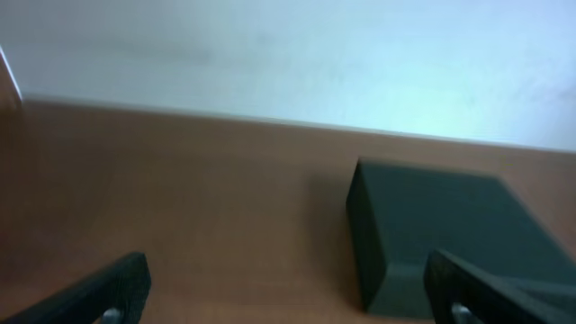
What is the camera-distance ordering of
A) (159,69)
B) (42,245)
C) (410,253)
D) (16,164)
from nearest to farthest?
(410,253) < (42,245) < (16,164) < (159,69)

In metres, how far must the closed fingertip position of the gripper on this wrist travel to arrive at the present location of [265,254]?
0.277

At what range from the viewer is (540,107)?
63.8 cm

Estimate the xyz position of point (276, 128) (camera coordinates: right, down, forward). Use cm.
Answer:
(-2.8, -7.4, 63.2)

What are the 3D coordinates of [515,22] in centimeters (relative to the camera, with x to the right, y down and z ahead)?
(42.6, -26.4, 54.5)

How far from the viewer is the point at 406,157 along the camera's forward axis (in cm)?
59.4

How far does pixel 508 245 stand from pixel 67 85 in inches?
31.43

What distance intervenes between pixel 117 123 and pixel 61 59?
172mm

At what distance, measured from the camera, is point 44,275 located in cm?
30.3

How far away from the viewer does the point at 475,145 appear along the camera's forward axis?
0.672 metres

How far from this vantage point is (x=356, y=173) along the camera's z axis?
0.411m

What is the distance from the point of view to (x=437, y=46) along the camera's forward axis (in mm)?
567

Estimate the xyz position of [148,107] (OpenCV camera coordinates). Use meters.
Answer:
(-0.307, -0.120, 0.634)

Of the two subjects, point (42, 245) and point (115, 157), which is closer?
point (42, 245)

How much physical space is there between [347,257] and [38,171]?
1.538 ft

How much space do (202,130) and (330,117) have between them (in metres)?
0.275

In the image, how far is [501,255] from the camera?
0.292 meters

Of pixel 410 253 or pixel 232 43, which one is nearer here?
pixel 410 253

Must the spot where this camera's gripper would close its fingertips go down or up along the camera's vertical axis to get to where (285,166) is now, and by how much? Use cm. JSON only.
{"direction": "up", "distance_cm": 2.8}

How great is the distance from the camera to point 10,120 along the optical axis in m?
0.544

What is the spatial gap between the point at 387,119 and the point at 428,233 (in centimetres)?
39.4

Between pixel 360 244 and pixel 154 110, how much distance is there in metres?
0.522

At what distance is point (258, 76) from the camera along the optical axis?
599 mm

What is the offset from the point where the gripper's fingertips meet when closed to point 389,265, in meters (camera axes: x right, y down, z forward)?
(0.093, 0.062, 0.174)

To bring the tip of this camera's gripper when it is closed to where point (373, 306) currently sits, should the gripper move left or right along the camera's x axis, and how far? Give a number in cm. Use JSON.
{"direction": "right", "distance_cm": 8.8}

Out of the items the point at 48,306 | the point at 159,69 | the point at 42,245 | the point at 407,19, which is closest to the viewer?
the point at 48,306
